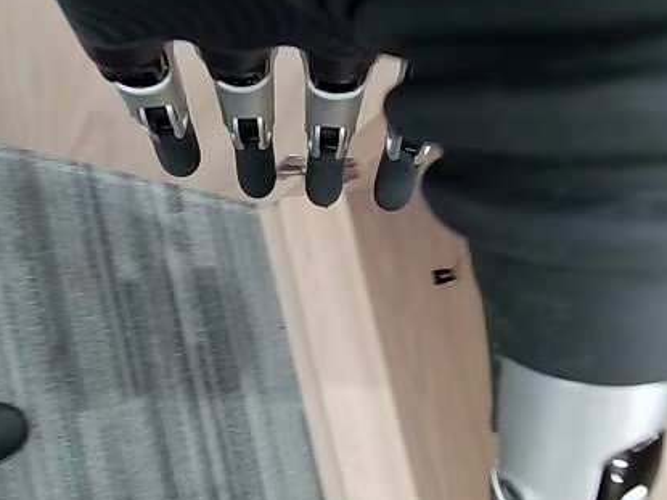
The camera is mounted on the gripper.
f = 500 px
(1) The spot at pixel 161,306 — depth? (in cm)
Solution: 59.3 cm
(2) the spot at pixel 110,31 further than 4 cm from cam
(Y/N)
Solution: Y
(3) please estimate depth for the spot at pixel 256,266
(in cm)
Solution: 67.5 cm
